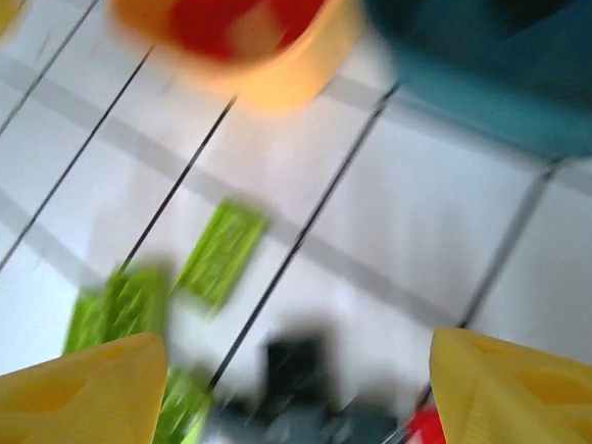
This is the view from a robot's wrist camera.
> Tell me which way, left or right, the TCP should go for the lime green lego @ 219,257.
Left
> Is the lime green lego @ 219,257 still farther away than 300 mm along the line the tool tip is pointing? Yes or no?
No
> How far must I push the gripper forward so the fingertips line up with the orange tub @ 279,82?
16.5 cm
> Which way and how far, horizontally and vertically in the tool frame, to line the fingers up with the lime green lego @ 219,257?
Left 4.2 cm, then down 6.5 cm
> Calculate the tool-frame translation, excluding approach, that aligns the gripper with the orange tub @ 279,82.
Left 0.7 cm, then up 3.2 cm
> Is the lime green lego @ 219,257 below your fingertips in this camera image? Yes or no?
No
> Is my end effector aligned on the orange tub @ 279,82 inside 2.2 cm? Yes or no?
No
